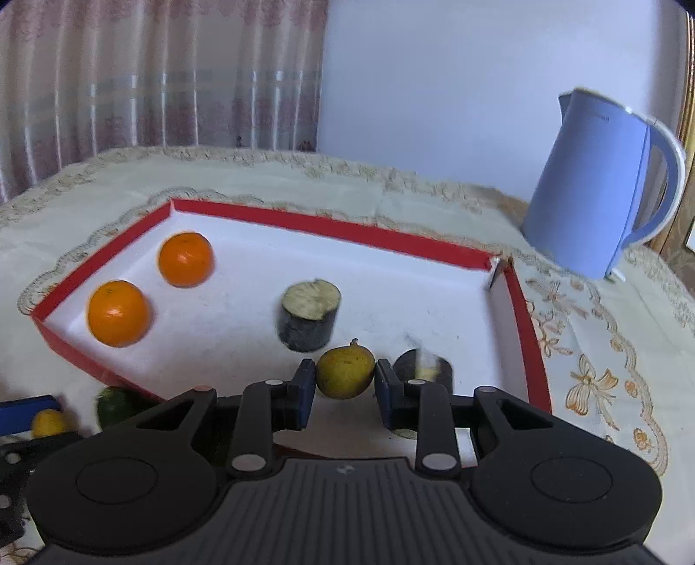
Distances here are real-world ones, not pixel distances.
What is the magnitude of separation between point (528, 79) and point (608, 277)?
0.722 m

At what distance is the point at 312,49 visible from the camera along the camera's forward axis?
3.323 feet

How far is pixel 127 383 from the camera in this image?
0.401ft

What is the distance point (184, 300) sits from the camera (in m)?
0.218

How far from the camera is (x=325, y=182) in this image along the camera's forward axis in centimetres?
45.1

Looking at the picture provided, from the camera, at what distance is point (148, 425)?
0.067m

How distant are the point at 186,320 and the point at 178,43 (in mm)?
959

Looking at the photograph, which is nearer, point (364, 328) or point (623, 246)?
point (364, 328)

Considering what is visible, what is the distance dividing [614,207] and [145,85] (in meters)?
1.084

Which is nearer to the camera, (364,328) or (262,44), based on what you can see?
(364,328)

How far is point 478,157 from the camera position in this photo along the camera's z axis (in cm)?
93.1

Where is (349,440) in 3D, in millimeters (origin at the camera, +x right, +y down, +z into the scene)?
(2, 77, 153)

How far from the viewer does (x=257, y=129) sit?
1.082m

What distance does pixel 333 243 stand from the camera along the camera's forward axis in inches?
10.84

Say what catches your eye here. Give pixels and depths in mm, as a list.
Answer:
- yellow pear-like fruit (345, 372): 125 mm

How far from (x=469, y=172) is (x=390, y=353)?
0.959 meters

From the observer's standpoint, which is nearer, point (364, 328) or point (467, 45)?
point (364, 328)

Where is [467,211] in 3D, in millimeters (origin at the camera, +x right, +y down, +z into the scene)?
(176, -112, 434)
